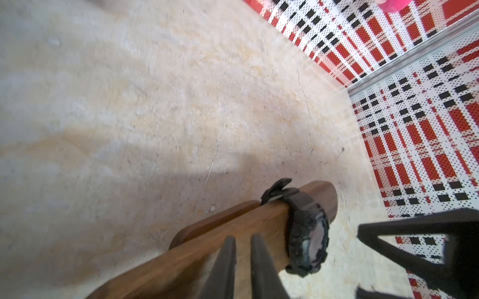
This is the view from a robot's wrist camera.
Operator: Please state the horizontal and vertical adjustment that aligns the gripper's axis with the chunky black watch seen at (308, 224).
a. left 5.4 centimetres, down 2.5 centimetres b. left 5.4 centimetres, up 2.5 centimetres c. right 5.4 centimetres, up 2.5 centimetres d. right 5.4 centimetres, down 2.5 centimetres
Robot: d
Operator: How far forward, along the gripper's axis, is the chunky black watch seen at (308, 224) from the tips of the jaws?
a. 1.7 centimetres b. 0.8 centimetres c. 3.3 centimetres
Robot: c
